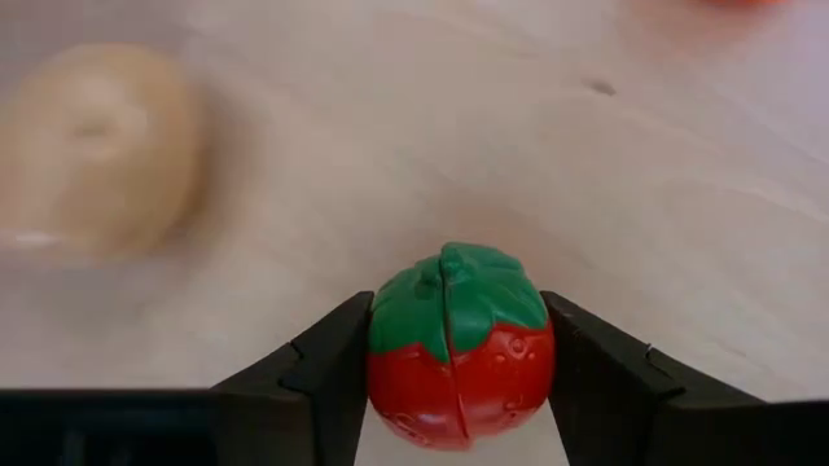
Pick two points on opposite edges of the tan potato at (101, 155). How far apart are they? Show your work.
True size ≈ 5.4 cm
Edge pixels: (101, 44), (101, 260)
Apparent size = 260 - 44 = 216 px
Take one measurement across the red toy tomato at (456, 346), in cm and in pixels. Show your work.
True size ≈ 3.7 cm
Edge pixels: (369, 346), (552, 346)
Apparent size = 552 - 369 = 183 px
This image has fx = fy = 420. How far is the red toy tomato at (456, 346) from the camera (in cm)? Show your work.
Depth = focal length · true size / apparent size = 420 · 3.7 / 183 = 8.5 cm
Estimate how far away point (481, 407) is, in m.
0.080
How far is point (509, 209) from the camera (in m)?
0.119
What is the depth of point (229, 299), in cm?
12.3
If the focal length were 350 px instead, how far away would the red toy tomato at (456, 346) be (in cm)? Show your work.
Depth = focal length · true size / apparent size = 350 · 3.7 / 183 = 7.1 cm
